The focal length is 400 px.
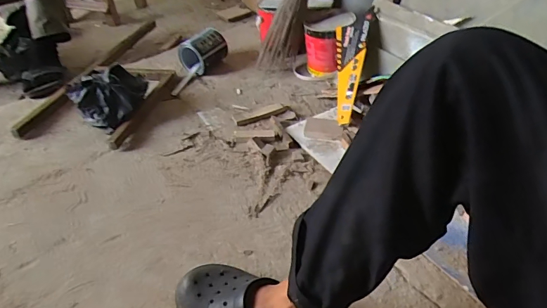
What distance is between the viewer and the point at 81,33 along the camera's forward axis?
5.737ft

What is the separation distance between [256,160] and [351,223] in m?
0.537

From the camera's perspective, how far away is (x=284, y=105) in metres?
1.151

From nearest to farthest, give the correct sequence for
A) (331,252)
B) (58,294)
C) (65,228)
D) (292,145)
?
(331,252) < (58,294) < (65,228) < (292,145)

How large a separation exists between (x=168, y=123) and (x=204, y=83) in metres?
0.216

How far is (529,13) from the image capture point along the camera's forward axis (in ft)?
2.743

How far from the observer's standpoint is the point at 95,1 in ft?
5.563

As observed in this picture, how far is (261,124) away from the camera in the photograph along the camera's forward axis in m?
1.082

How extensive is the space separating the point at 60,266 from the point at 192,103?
0.581m

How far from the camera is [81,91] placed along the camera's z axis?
104.6cm

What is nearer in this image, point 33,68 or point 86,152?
point 86,152

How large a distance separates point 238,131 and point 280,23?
0.383 meters

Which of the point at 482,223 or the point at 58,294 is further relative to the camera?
the point at 58,294

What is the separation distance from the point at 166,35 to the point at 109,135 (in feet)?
2.151

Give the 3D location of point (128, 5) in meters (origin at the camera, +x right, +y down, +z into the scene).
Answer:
(-0.770, -0.785, 2.141)

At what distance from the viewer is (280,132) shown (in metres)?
1.041

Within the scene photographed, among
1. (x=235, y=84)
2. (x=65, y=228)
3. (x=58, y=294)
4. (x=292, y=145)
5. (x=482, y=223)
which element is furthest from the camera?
(x=235, y=84)

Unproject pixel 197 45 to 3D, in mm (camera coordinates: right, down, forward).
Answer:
(-237, -337, 1255)

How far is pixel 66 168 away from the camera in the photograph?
1.013 metres

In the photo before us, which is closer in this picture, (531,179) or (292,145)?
(531,179)

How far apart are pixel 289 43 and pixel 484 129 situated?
3.075 feet

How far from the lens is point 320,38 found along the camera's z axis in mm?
1163

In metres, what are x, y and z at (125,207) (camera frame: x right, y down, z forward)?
(-0.329, 0.118, 0.897)
